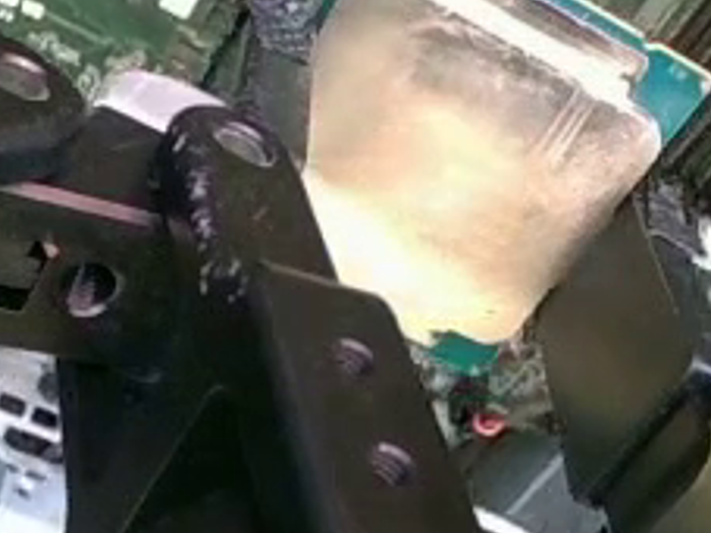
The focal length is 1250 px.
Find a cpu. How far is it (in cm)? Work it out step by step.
Location: (474, 142)
Opposite edges: (307, 59), (593, 228)
Size in the image = √((593 − 307)² + (228 − 59)²) = 332 px
True size ≈ 4.0 cm
Depth = focal length × true size / size in the image = 1250 × 4.0 / 332 = 15.1 cm
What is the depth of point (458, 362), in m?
0.163
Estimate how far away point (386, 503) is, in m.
0.075
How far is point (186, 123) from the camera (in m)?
0.114
